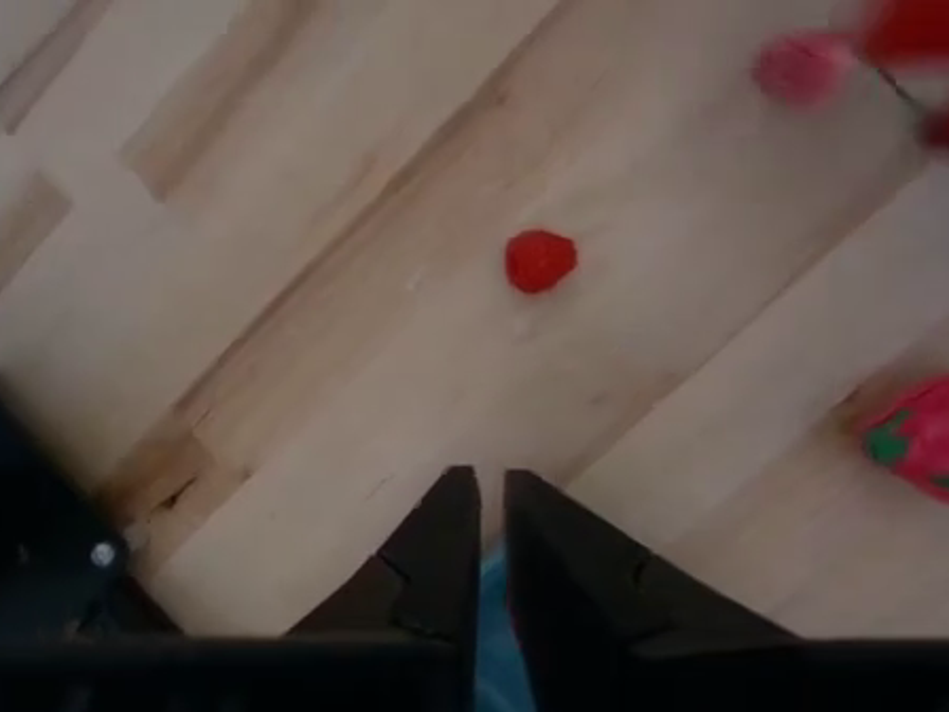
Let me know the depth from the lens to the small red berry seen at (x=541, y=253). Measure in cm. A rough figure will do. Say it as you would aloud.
twenty-five centimetres
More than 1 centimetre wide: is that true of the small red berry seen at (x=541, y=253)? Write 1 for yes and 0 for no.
1
